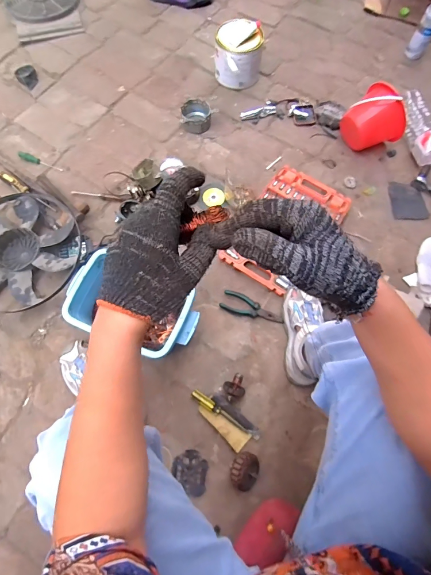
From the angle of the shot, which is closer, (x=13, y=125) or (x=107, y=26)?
(x=13, y=125)

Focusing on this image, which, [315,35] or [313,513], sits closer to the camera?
[313,513]

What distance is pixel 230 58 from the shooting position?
1046 mm

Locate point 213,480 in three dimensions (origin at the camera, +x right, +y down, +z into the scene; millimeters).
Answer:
(-5, 454, 759)

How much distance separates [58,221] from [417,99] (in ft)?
3.925

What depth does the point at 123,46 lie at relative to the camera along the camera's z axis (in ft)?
4.046

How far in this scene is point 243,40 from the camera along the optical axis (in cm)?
103.4

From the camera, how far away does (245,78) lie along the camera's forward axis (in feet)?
3.579

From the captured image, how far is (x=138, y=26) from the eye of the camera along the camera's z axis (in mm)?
1267

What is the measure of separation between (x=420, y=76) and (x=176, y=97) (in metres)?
0.913

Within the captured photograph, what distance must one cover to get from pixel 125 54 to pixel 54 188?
630mm

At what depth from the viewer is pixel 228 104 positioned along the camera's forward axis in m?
1.138

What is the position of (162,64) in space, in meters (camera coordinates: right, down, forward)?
(-0.199, -0.832, 1.209)

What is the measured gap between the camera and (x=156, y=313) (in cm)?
28.2

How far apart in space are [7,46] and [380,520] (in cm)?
182.0

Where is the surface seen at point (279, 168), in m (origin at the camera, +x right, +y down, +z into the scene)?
(0.202, -0.380, 1.032)

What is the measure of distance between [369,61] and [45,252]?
132.8 centimetres

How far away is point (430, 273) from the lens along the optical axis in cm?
91.3

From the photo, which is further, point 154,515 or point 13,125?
point 13,125

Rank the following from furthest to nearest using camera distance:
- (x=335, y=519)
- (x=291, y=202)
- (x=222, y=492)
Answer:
(x=222, y=492) > (x=335, y=519) > (x=291, y=202)

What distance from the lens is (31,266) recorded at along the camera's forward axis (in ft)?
2.920

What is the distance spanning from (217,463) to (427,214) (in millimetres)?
941

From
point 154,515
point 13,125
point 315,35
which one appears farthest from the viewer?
point 315,35
